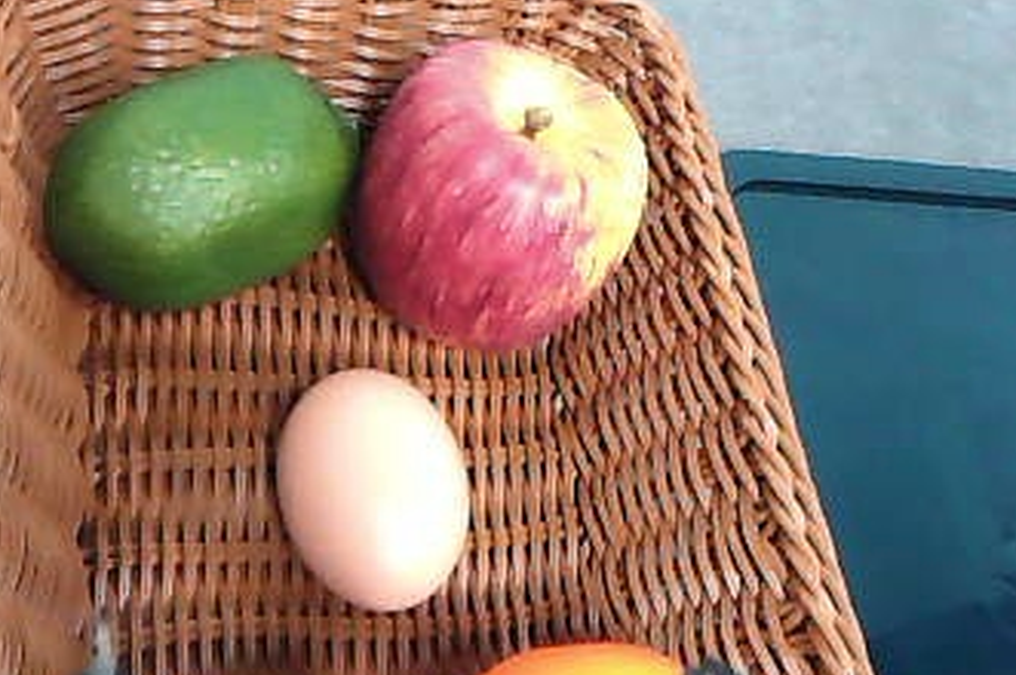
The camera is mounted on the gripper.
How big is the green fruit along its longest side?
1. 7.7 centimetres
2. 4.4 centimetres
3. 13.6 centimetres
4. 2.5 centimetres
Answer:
1. 7.7 centimetres
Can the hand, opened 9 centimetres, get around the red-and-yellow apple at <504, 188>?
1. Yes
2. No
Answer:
1. Yes
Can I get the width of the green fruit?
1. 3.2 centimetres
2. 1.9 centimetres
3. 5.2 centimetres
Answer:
3. 5.2 centimetres
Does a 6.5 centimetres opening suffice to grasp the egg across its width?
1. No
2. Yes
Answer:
2. Yes
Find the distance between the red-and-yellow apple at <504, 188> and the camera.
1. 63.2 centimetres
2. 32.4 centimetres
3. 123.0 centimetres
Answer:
2. 32.4 centimetres
